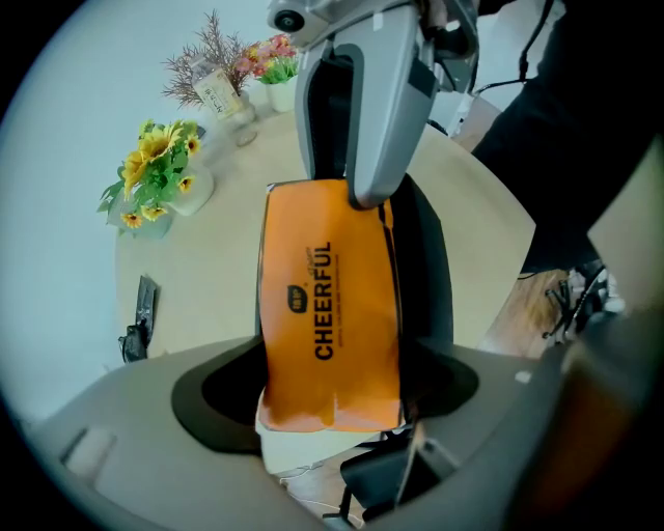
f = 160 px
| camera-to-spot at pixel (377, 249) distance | 0.092 m |
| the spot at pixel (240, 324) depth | 0.205 m |
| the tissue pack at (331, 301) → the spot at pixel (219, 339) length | 0.237 m |
